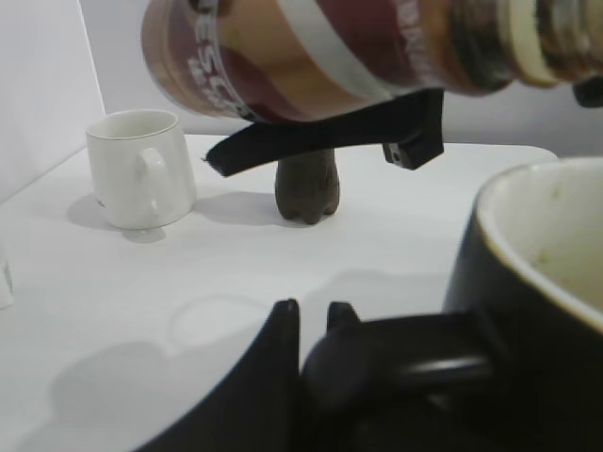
point [26, 319] range from camera: 12.7 in
distant one of point [334, 314], point [317, 167]: Point [317, 167]
spatial distance point [26, 319] to point [334, 314]: 11.6 in
line length point [317, 167] to point [421, 251]: 4.4 in
point [581, 361]-point [421, 251] closer to camera: Point [581, 361]
